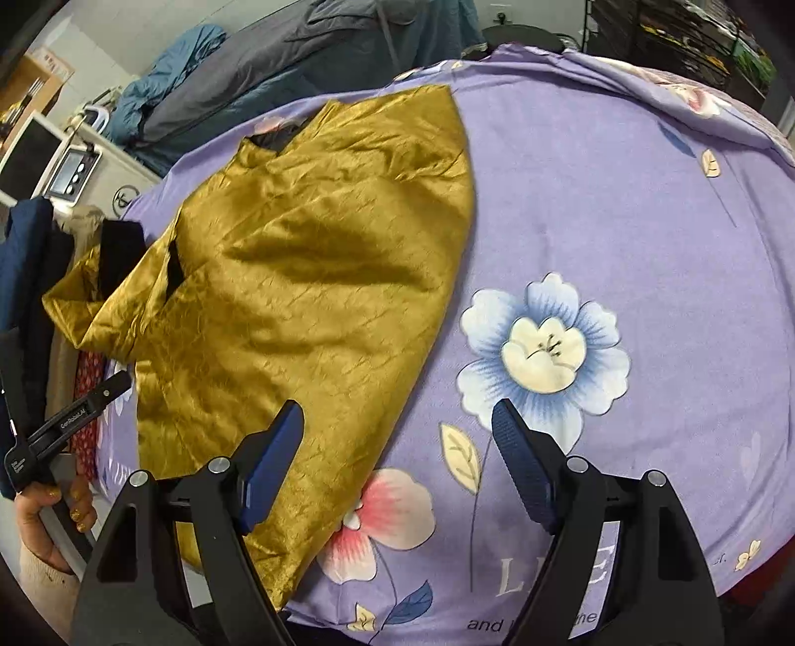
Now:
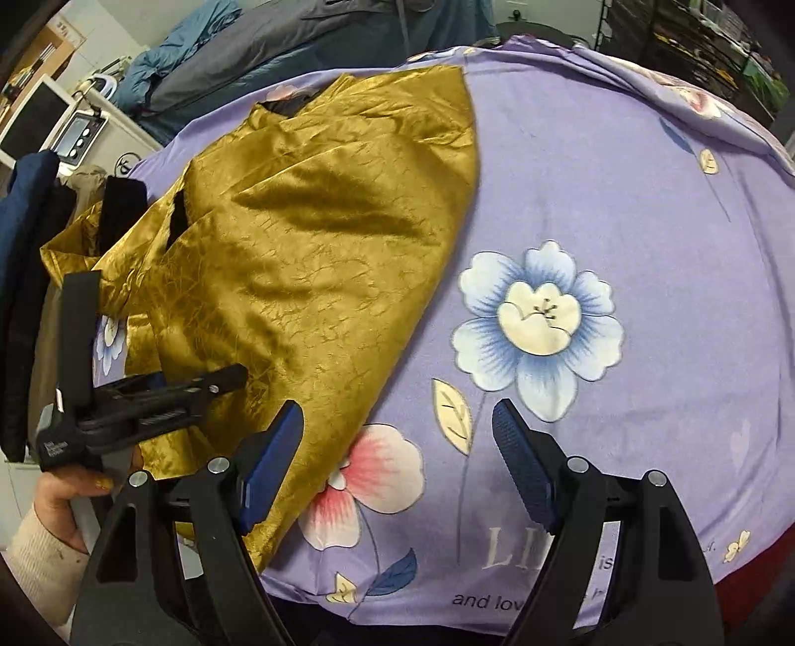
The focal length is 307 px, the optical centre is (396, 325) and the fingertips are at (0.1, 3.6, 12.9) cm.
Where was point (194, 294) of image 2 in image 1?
[196, 347]
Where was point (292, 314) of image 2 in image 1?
[294, 368]
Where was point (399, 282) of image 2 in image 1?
[399, 332]
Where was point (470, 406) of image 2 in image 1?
[477, 447]
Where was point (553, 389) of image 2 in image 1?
[560, 427]
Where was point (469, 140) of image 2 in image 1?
[463, 169]
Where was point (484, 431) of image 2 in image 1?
[491, 470]
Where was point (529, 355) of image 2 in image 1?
[535, 393]
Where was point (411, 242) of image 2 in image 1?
[408, 289]
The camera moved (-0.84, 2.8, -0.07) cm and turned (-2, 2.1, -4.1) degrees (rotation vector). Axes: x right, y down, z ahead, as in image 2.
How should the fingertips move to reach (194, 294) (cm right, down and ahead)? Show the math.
Same point in image 1: (196, 347)
Lens distortion: too large to triangulate
Estimated depth ≈ 23.2 cm
Right of the camera ≈ -18.2 cm
Down from the camera ≈ -2.7 cm
From the fingertips = (right, down, depth) - fingertips = (-18.2, -2.7, 23.2) - (0.1, 3.6, 12.9) = (-18.3, -6.3, 10.3) cm
Is that point where the fingertips would close? no
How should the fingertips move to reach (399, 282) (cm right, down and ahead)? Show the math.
Same point in image 1: (399, 332)
Lens distortion: small
Corrected for the turn = (399, 332) rotated by (2, -2.1, 4.1) degrees = (388, 321)
Parallax in y = 321 - 282 = 39 px
Pixels from centre = 321 - 325 = -4 px
Depth = (focal length × move down - pixels from centre × move ahead) / parallax = (307 × 2.8 - (-4) × (-0.07)) / 39 = (859.6 - 0.28) / 39 = 859.32 / 39 = 22.0 cm
Right of the camera = (x - centre x) × depth / focal length = (399 - 396) × 22.0 / 307 = 0.2 cm
Down from the camera = (y - centre y) × depth / focal length = (282 - 325) × 22.0 / 307 = -3.1 cm
From the fingertips = (right, down, depth) - fingertips = (0.2, -3.1, 22.0) - (0.1, 3.6, 12.9) = (0.1, -6.7, 9.1) cm
Is that point where the fingertips would close? no
